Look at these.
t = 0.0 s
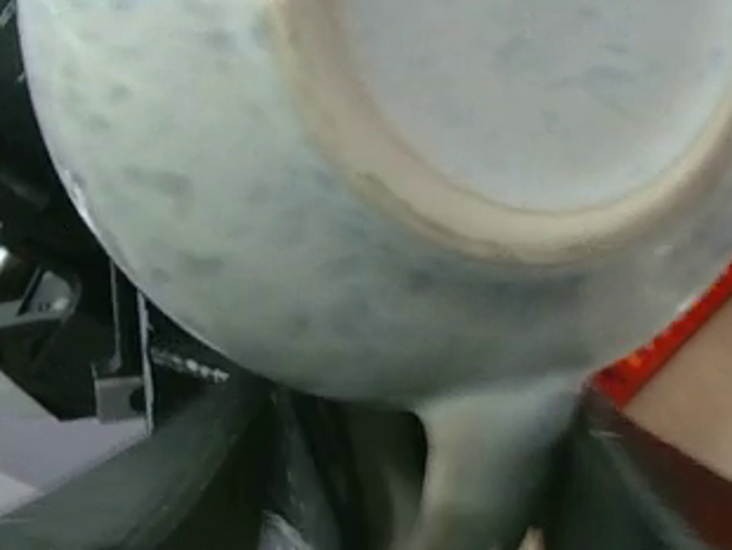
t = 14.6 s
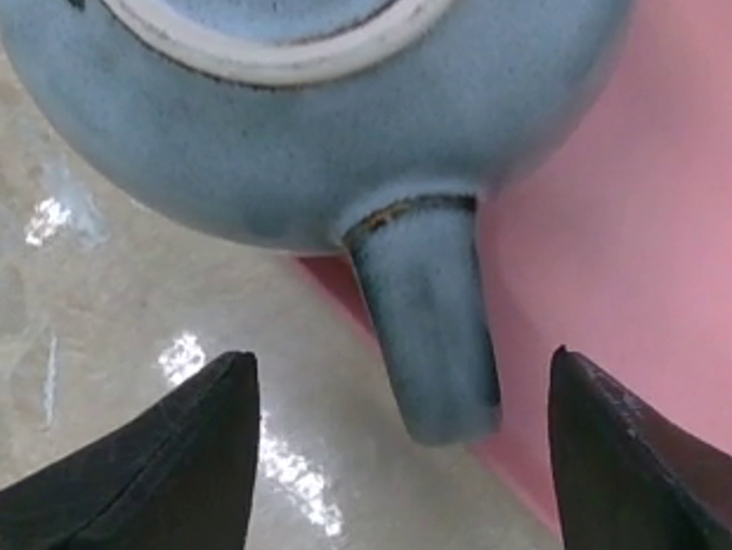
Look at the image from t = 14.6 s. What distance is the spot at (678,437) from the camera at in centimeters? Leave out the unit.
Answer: 10.3
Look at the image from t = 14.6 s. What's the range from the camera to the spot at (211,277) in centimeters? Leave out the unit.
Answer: 20.2
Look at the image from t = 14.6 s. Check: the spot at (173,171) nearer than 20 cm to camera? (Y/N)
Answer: Y
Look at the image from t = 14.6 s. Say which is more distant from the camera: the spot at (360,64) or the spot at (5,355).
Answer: spot at (5,355)
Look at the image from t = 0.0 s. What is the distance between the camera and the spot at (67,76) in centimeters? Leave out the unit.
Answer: 8.8
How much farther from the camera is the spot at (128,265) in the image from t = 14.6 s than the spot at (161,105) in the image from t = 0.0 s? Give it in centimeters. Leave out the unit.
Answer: 11.9
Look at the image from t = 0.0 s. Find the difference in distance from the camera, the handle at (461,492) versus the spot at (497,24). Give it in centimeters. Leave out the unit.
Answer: 2.5
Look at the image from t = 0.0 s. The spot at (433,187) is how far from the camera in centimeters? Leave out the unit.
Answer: 8.3
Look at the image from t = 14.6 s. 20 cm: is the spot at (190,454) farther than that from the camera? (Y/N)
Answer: N
